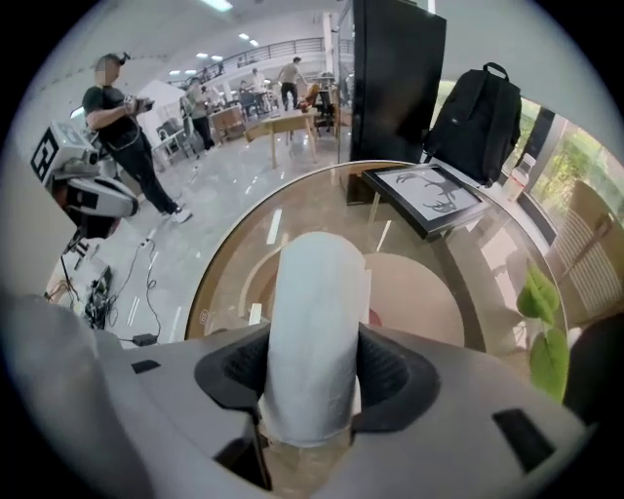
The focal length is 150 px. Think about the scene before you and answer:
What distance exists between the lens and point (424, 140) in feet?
1.609

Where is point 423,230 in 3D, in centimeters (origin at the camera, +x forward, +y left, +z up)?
(15.4, -13.1, 2.3)

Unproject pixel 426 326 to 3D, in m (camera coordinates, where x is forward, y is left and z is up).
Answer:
(0.307, -0.293, -0.204)

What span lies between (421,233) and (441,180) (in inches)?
6.82

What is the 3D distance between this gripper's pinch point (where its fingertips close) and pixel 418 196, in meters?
0.228

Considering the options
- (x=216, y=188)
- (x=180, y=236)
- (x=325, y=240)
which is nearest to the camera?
(x=325, y=240)

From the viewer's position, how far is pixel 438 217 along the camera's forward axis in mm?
160

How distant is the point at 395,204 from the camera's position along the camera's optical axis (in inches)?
7.61

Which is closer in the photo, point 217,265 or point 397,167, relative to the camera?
point 217,265

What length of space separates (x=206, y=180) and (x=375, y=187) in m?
2.168

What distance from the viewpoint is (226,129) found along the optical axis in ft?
9.085

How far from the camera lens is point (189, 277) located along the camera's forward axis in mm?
728

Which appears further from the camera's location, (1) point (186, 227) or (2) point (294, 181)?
(1) point (186, 227)

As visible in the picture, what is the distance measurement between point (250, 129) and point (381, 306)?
1827 mm

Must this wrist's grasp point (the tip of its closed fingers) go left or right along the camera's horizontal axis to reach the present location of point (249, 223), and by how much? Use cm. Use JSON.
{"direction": "left", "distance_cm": 9.6}

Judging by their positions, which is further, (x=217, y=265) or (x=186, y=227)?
(x=186, y=227)

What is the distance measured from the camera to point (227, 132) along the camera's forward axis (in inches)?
111.69

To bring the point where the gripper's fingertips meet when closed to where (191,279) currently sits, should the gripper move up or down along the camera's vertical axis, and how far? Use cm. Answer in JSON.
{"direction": "down", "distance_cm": 12.5}

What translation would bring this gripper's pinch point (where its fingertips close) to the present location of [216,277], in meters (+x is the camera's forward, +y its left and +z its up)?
(0.062, 0.121, 0.017)

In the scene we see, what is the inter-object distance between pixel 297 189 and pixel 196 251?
38.70 inches

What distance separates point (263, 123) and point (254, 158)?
781 mm

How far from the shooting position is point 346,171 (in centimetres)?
27.6

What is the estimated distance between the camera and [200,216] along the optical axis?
3.544ft

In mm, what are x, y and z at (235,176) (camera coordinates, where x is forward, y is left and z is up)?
(1465, 918, 836)

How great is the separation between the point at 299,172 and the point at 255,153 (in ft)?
3.843

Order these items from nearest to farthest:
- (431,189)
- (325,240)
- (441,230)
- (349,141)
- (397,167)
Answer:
(325,240), (441,230), (431,189), (397,167), (349,141)

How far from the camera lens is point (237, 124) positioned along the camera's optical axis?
2748mm
